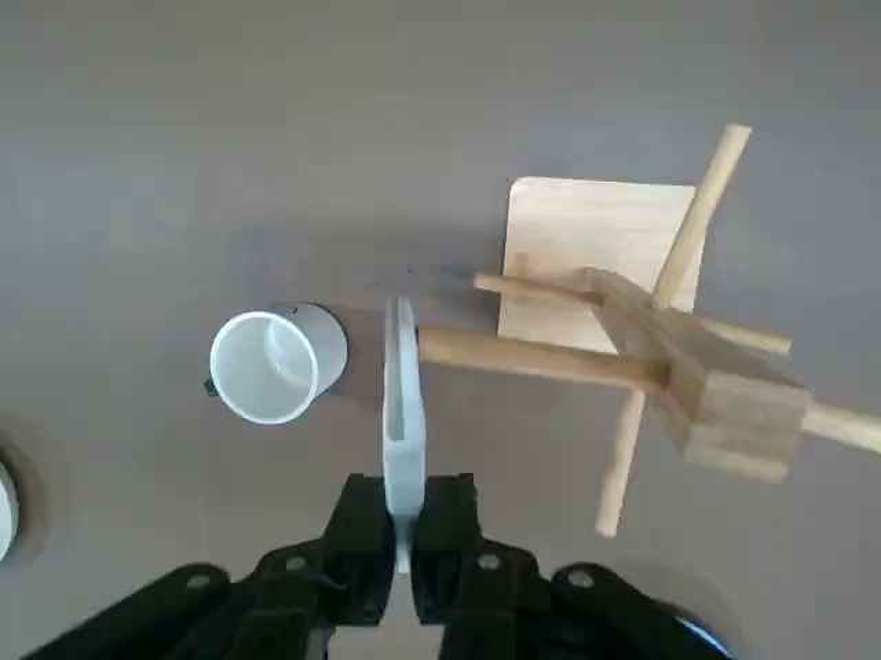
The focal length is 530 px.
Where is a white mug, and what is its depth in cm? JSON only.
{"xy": [277, 356], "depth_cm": 51.6}
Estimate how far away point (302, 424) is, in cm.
53.3
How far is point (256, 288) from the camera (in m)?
0.51
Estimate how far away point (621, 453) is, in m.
0.24
